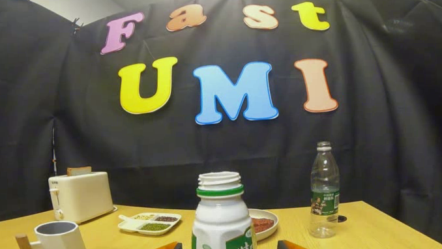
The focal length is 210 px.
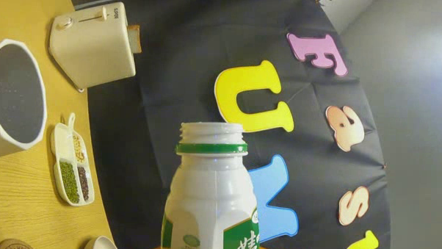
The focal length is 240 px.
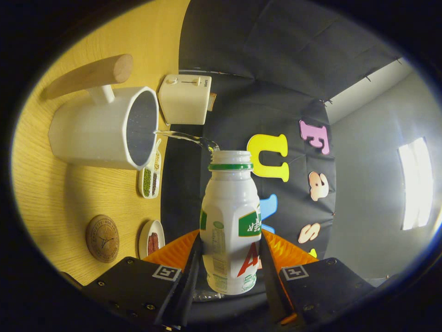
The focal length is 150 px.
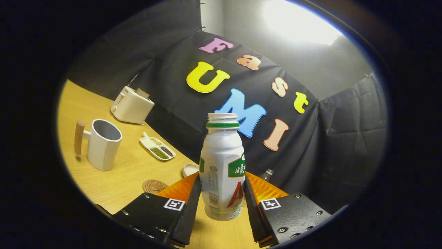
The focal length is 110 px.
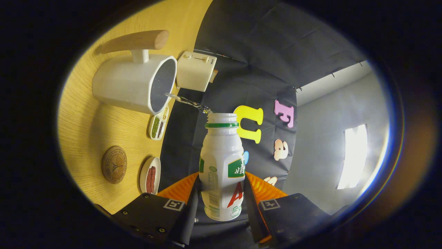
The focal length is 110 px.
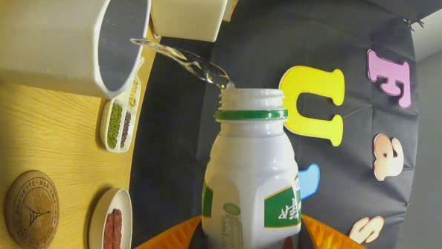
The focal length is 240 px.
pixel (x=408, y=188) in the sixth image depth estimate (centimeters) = 98.4
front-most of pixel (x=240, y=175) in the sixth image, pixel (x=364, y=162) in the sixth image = pixel (x=240, y=175) in the sixth image
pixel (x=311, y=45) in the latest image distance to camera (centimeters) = 99.8
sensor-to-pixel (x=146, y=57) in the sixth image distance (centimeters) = 64.5
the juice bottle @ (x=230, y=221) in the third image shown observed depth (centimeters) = 10.3
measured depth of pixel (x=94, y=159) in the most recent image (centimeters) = 37.1
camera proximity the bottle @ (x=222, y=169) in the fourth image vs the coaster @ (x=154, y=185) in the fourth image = bottle
